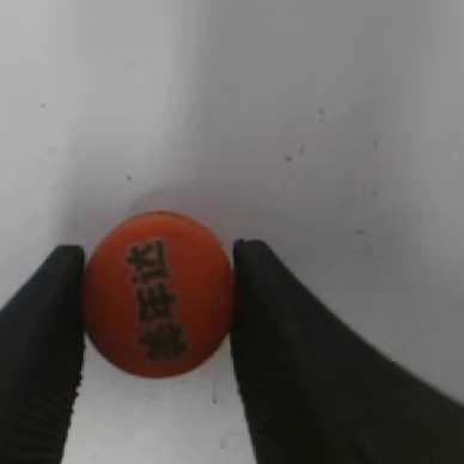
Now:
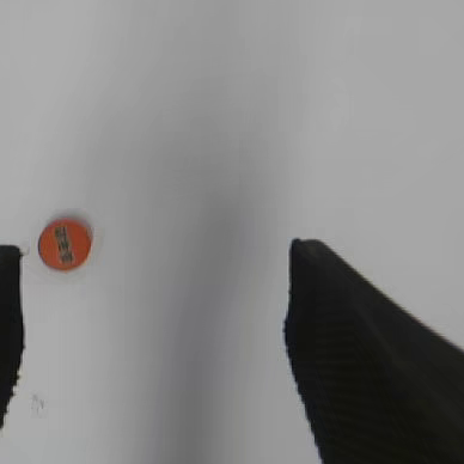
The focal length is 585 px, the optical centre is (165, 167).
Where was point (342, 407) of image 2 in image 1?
on the gripper
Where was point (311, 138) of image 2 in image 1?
out of view
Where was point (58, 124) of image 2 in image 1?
out of view
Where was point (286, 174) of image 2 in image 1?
out of view
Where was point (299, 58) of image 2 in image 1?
out of view
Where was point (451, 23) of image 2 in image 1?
out of view
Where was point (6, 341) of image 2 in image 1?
on the gripper
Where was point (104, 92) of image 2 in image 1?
out of view
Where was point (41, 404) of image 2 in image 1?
out of view
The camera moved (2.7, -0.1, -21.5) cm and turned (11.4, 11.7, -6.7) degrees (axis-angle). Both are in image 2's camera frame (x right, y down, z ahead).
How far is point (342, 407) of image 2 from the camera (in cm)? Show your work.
In image 1: it moves with the camera, so can't triangulate
Depth ≈ 9.3 cm
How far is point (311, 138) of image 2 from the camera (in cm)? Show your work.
In image 1: out of view, so can't triangulate
Depth ≈ 36.1 cm
